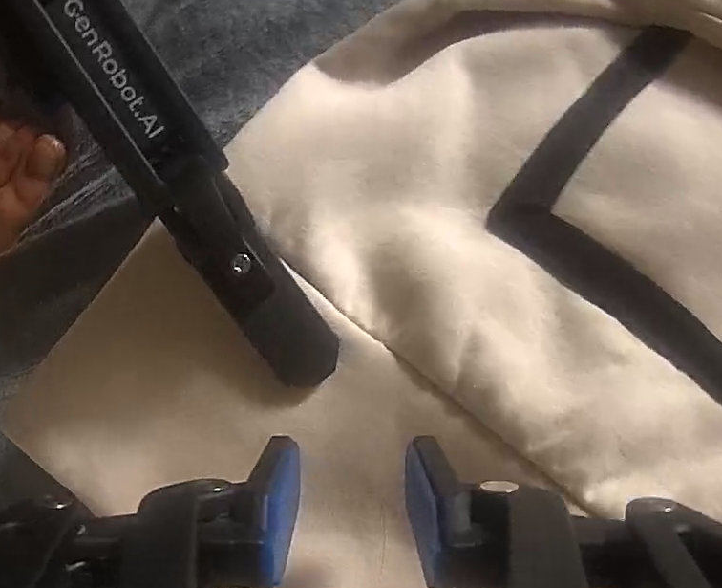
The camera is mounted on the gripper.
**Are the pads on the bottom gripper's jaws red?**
No, the pads on the bottom gripper's jaws are blue.

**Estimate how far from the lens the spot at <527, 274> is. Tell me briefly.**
The spot at <527, 274> sits about 204 mm away.

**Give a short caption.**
Grippers over cream fabric with dark stripes

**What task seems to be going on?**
Folding or handling fabric

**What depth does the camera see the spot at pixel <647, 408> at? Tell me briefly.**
184 mm.

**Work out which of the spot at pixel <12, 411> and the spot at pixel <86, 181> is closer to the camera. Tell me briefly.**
The spot at pixel <12, 411> is nearer.

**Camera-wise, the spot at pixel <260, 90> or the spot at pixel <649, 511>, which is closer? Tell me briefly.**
It's the spot at pixel <649, 511>.

